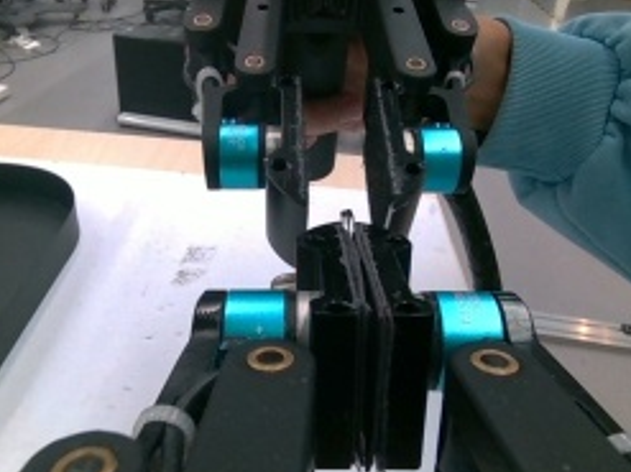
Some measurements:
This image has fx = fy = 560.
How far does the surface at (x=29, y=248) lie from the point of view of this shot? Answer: The camera is 41.6 cm from the surface at (x=29, y=248).
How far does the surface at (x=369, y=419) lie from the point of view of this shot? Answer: The camera is 8.5 cm from the surface at (x=369, y=419).
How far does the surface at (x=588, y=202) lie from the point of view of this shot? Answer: The camera is 27.0 cm from the surface at (x=588, y=202).
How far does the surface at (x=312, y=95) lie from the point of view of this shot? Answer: The camera is 21.1 cm from the surface at (x=312, y=95).
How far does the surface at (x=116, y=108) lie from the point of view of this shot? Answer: The camera is 239.8 cm from the surface at (x=116, y=108).
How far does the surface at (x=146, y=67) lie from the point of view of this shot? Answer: The camera is 212.3 cm from the surface at (x=146, y=67).
